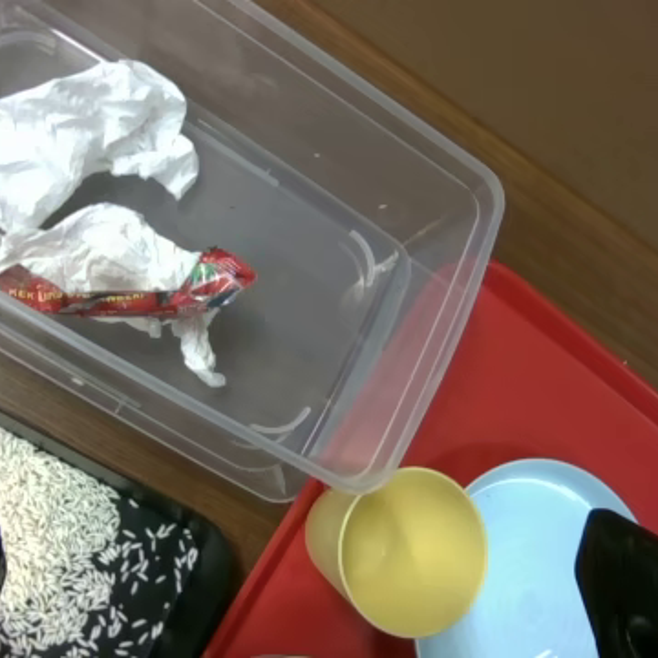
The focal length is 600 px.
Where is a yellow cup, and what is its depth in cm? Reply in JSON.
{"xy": [397, 545], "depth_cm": 32.3}
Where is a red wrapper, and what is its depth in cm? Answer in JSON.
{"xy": [223, 275], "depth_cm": 30.3}
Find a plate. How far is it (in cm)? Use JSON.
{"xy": [536, 496], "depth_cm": 39.5}
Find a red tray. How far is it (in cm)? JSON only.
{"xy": [540, 399], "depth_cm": 41.6}
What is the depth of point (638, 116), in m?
0.392
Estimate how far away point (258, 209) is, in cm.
37.8
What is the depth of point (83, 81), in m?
0.303
